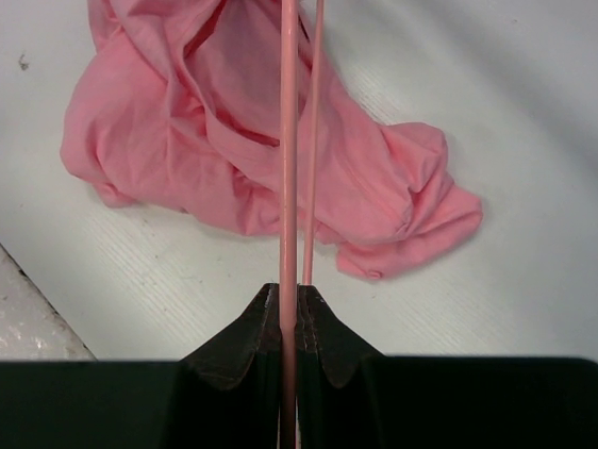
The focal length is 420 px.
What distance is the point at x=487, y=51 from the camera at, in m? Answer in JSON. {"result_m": 0.375}
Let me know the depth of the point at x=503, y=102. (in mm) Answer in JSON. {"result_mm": 368}
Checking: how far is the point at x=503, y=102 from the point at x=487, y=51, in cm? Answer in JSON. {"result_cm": 4.9}
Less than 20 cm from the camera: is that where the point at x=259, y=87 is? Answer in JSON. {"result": false}
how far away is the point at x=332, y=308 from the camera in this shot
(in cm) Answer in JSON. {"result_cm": 36.2}
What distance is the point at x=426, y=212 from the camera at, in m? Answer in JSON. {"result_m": 0.335}
